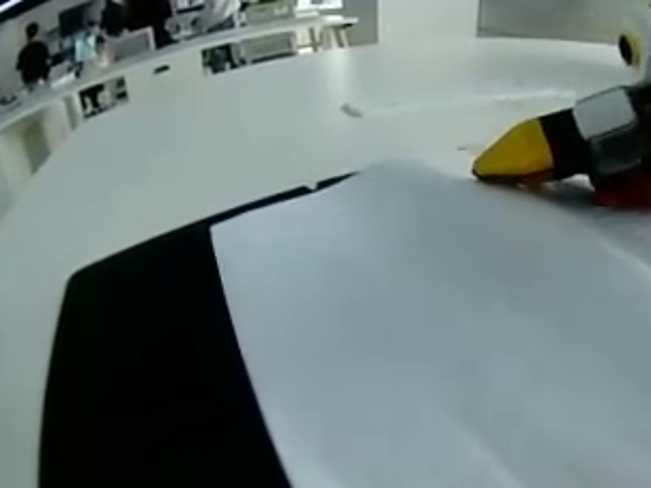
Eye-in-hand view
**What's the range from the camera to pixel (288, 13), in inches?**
150.0 in

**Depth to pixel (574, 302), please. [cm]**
17.1 cm

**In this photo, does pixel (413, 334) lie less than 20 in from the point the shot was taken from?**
Yes

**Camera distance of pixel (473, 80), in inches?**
23.0 in

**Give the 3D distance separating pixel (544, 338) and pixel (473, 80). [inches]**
20.3 in

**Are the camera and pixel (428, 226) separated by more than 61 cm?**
No

